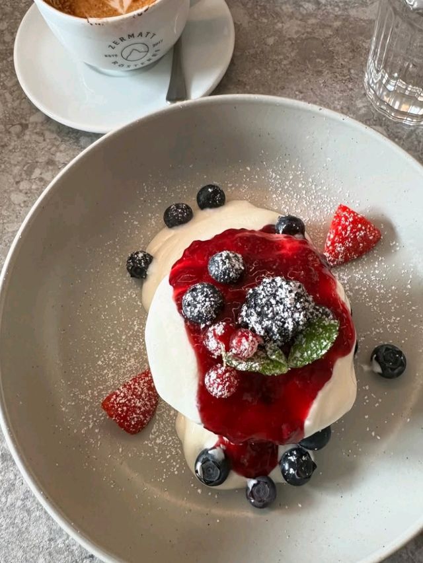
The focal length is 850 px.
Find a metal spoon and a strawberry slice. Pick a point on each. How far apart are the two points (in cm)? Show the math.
Metal spoon: at (176, 76), depth ≈ 51.4 cm
Strawberry slice: at (133, 403), depth ≈ 45.8 cm
Offset in the image plane ≈ 18.9 cm
Depth offset = 51.4 - 45.8 = 5.6 cm
Straight-line distance = sqrt(offset in the image plane^2 + depth offset^2) = sqrt(18.9^2 + 5.6^2) = 19.7 cm
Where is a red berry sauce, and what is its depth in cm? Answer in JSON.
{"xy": [254, 390], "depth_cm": 41.5}
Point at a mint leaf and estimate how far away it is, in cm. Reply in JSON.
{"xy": [258, 363], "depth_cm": 39.6}
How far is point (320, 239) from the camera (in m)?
0.493
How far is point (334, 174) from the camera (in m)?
0.493
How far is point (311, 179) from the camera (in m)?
0.499
